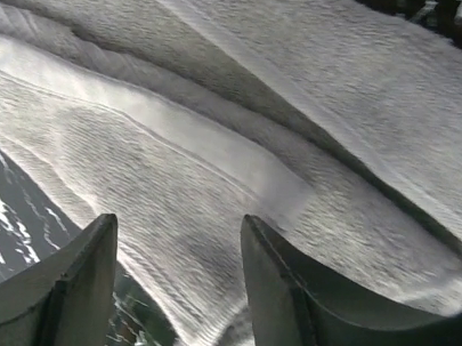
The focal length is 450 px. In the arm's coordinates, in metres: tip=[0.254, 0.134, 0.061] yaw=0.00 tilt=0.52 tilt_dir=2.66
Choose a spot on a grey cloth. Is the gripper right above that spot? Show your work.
Grey cloth: pixel (180, 86)
Going straight down, the gripper lands at: (206, 188)
Offset right in the image ≈ -0.018 m
Offset up in the image ≈ 0.030 m
Image right, in the arm's axes = (cos(yaw), sin(yaw)) = (cos(0.00), sin(0.00)) = (1.000, 0.000)
Image up, in the arm's axes = (-sin(yaw), cos(yaw)) = (0.000, 1.000)
Move = offset right × image right + offset up × image up = -0.018 × (1.000, 0.000) + 0.030 × (0.000, 1.000) = (-0.018, 0.030) m
New position = tip + move = (0.254, 0.134) + (-0.018, 0.030) = (0.236, 0.164) m
Distance to move = √((-0.018)² + 0.030²) = 0.035 m
Lined up (within 0.02 m)? 0.035 ≥ 0.02, so no
